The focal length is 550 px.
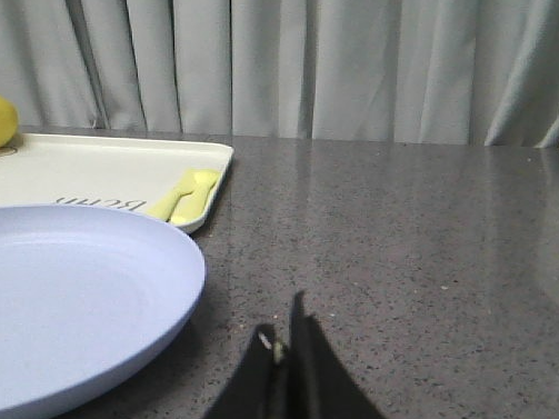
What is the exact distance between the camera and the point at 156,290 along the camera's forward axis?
0.332m

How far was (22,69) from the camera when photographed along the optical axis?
74.9 cm

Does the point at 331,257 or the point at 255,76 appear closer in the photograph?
the point at 331,257

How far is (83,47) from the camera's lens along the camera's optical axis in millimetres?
735

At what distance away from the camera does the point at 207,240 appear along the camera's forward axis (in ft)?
1.391

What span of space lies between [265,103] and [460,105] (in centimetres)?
26.0

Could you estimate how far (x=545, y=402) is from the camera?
0.868 feet

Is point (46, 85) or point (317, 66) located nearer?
point (317, 66)

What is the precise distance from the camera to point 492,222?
48.4 centimetres

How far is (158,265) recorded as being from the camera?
35.3 centimetres

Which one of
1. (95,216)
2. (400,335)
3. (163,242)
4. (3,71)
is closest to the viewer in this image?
(400,335)

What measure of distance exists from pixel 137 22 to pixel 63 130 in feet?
0.587

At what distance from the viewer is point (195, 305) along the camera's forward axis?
0.910 ft

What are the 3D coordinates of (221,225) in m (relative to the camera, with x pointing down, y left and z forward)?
(0.013, 0.048, 0.456)

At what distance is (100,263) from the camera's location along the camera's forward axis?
0.370 m

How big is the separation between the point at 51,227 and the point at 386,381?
25.5 centimetres

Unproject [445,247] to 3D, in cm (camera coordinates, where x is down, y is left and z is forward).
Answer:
(3.0, -13.0, 43.0)

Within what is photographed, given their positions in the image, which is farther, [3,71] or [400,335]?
[3,71]

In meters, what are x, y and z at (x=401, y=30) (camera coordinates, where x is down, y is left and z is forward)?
(-0.230, -0.157, 0.710)

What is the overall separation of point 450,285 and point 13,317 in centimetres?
27.4

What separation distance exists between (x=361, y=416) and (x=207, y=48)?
0.708m

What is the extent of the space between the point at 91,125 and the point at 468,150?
0.517 m

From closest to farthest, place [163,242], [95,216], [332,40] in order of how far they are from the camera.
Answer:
[163,242], [95,216], [332,40]
